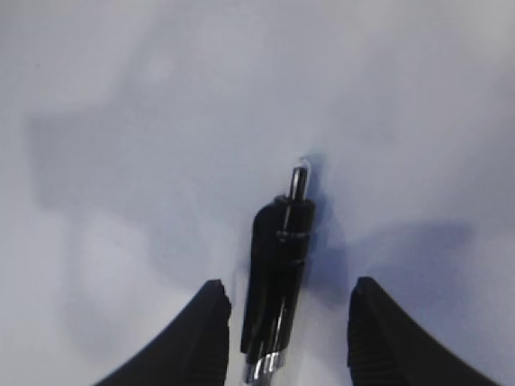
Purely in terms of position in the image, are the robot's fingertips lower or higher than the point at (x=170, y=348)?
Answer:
higher
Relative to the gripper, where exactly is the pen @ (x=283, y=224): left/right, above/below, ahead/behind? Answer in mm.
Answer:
left: 1mm; up: 19mm; forward: 3mm
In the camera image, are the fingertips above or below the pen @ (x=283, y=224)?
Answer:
below
